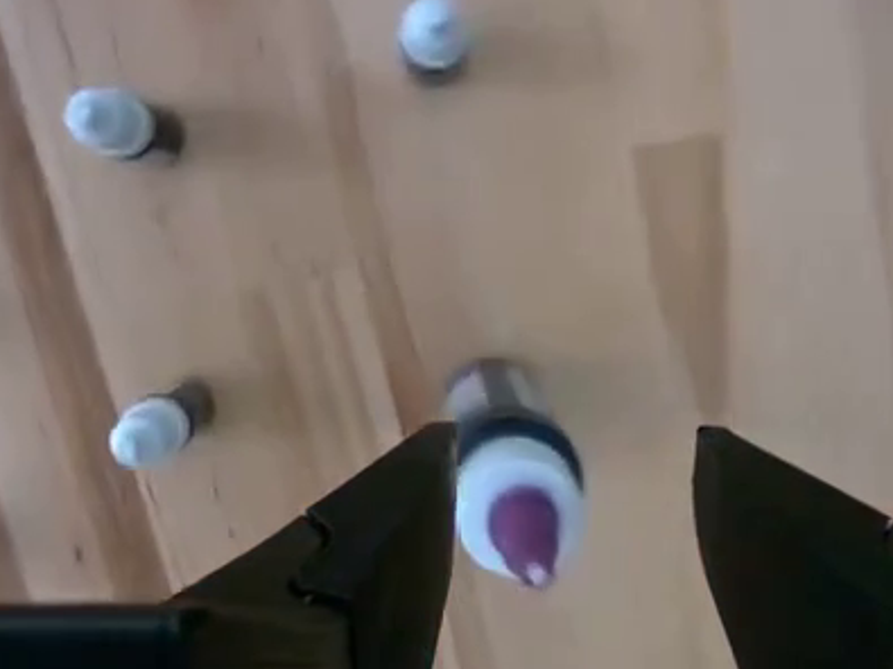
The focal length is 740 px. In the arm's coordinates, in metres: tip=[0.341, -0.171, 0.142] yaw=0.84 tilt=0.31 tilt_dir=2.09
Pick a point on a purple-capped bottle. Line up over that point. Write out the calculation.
Purple-capped bottle: at (518, 464)
Spot straight below the gripper: (529, 394)
Offset right in the picture ≈ -0.007 m
Offset up in the picture ≈ -0.010 m
Picture right, in the arm's axes = (cos(yaw), sin(yaw)) = (cos(0.84), sin(0.84)) = (0.667, 0.745)
Picture up, in the arm's axes = (-sin(yaw), cos(yaw)) = (-0.745, 0.667)
Move = offset right × picture right + offset up × picture up = -0.007 × (0.667, 0.745) + (-0.010) × (-0.745, 0.667) = (0.003, -0.012) m
New position = tip + move = (0.341, -0.171) + (0.003, -0.012) = (0.344, -0.183) m
Distance to move = √(0.003² + (-0.012)²) = 0.012 m
Lined up to begin with (within 0.02 m)? 0.012 < 0.02, so yes
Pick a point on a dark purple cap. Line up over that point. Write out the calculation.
Dark purple cap: at (523, 509)
Spot straight below the gripper: (529, 394)
Offset right in the picture ≈ -0.006 m
Offset up in the picture ≈ -0.017 m
Picture right, in the arm's axes = (cos(yaw), sin(yaw)) = (cos(0.84), sin(0.84)) = (0.667, 0.745)
Picture up, in the arm's axes = (-sin(yaw), cos(yaw)) = (-0.745, 0.667)
Move = offset right × picture right + offset up × picture up = -0.006 × (0.667, 0.745) + (-0.017) × (-0.745, 0.667) = (0.009, -0.016) m
New position = tip + move = (0.341, -0.171) + (0.009, -0.016) = (0.350, -0.187) m
Distance to move = √(0.009² + (-0.016)²) = 0.018 m
Lined up to begin with (within 0.02 m)? 0.018 < 0.02, so yes
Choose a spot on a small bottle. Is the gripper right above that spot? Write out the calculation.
Small bottle: at (157, 428)
Spot straight below the gripper: (529, 394)
Offset right in the picture ≈ -0.101 m
Offset up in the picture ≈ -0.010 m
Picture right, in the arm's axes = (cos(yaw), sin(yaw)) = (cos(0.84), sin(0.84)) = (0.667, 0.745)
Picture up, in the arm's axes = (-sin(yaw), cos(yaw)) = (-0.745, 0.667)
Move = offset right × picture right + offset up × picture up = -0.101 × (0.667, 0.745) + (-0.010) × (-0.745, 0.667) = (-0.060, -0.082) m
New position = tip + move = (0.341, -0.171) + (-0.060, -0.082) = (0.281, -0.253) m
Distance to move = √((-0.060)² + (-0.082)²) = 0.102 m
Lined up (within 0.02 m)? 0.102 ≥ 0.02, so no
